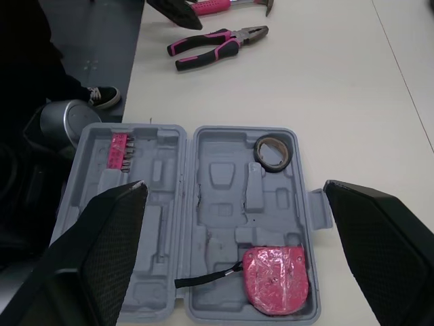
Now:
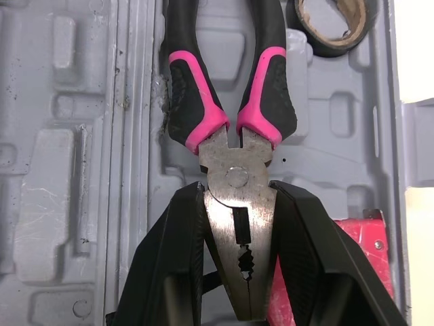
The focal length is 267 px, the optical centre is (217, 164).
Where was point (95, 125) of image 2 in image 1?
[169, 204]
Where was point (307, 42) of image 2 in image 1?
[261, 167]
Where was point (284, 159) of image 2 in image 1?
[254, 220]
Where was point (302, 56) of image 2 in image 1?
[259, 173]
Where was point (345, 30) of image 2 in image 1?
[280, 160]
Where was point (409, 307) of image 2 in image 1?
[317, 290]
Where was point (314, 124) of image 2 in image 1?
[268, 203]
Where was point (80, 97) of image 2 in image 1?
[161, 193]
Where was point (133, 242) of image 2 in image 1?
[185, 252]
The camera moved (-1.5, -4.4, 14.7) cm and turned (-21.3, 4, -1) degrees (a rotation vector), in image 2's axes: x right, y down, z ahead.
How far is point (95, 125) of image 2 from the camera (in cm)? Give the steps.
Match in image 1: (169, 204)
Lens distortion: small
With the camera's turn undone = (169, 204) rotated by (21.3, -4, 1) degrees = (149, 102)
Parallax in x = 149 - 95 = 54 px
Pixels from centre = 149 - 217 = -68 px
Depth = (focal length * move right - pixels from centre * move ahead) / parallax = (267 * (-1.5) - (-68) * 14.7) / 54 = (-400.5 - (-999.6)) / 54 = 599.1 / 54 = 11.1 cm
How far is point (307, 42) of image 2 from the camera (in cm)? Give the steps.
Match in image 1: (261, 167)
Lens distortion: small
With the camera's turn undone = (261, 167) rotated by (21.3, -4, 1) degrees = (245, 64)
Parallax in x = 245 - 307 = -62 px
Pixels from centre = 245 - 217 = 28 px
Depth = (focal length * move right - pixels from centre * move ahead) / parallax = (267 * (-1.5) - 28 * 14.7) / (-62) = (-400.5 - 411.6) / (-62) = -812.1 / (-62) = 13.1 cm
